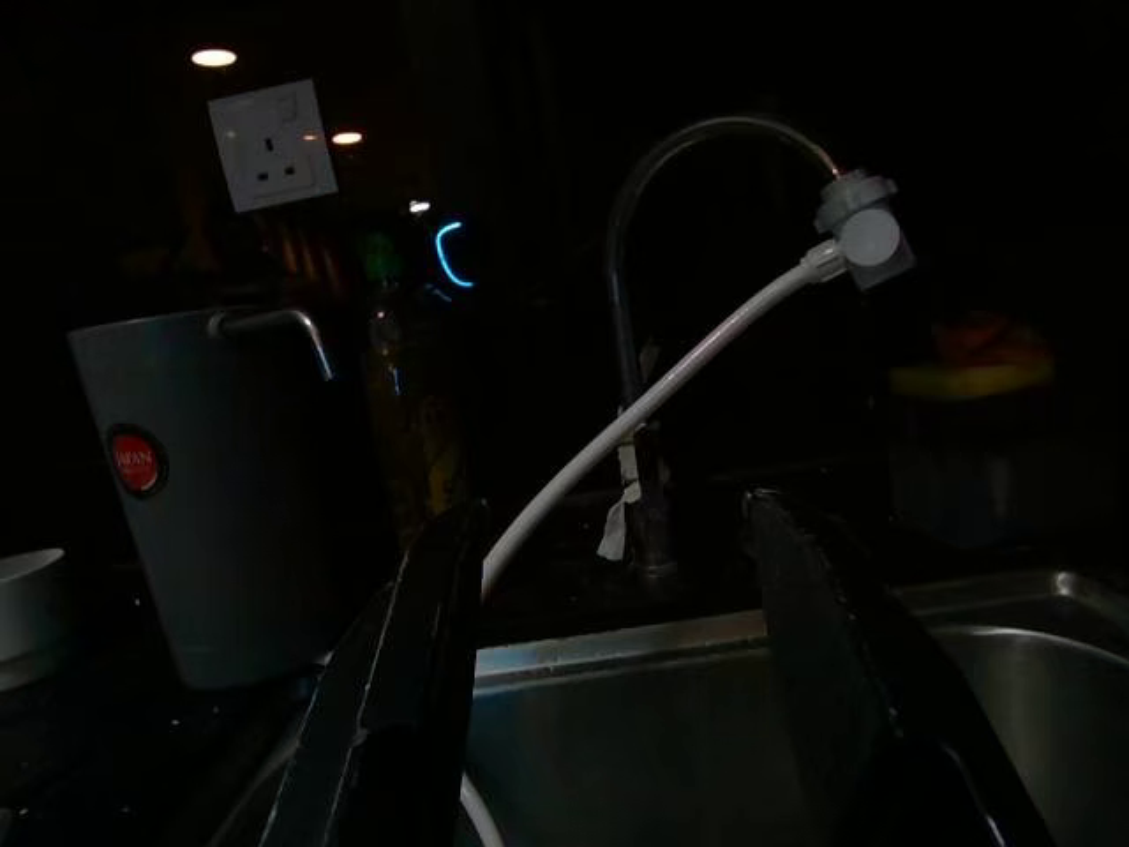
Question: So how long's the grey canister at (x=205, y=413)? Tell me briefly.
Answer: 24.2 centimeters.

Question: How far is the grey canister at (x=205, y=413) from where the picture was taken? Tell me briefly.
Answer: Maybe 42.9 centimeters.

